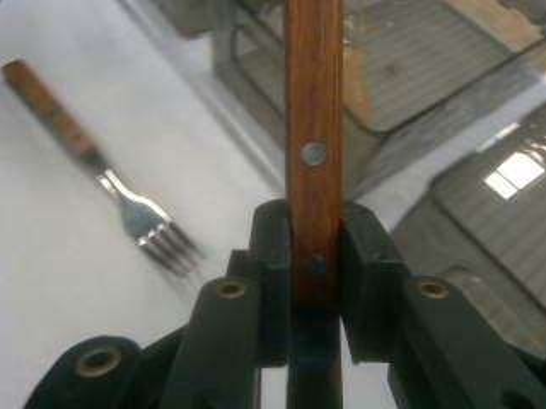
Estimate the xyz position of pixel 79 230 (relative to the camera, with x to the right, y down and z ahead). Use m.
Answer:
(-0.110, 0.015, 0.212)

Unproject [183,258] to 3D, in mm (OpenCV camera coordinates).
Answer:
(-51, 30, 211)

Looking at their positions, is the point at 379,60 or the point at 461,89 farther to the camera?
the point at 379,60

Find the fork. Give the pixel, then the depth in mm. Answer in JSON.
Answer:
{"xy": [111, 191], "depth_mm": 226}

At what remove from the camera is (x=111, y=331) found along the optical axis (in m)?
0.19

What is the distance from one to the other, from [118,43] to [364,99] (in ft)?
0.64

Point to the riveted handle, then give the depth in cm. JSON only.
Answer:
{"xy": [313, 111], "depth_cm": 8.0}

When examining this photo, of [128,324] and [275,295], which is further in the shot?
[128,324]

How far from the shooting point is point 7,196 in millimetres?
216

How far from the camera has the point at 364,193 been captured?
9.55 inches

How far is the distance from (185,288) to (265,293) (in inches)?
5.58

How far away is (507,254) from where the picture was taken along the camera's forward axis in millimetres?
236

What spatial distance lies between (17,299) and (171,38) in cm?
21.6

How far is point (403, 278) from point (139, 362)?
1.94 inches

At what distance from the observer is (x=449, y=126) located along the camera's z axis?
0.24 meters

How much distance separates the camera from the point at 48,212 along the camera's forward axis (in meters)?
0.21

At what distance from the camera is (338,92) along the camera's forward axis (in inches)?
3.15

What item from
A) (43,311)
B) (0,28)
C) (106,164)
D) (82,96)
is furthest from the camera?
(0,28)

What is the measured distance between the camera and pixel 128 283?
201 millimetres
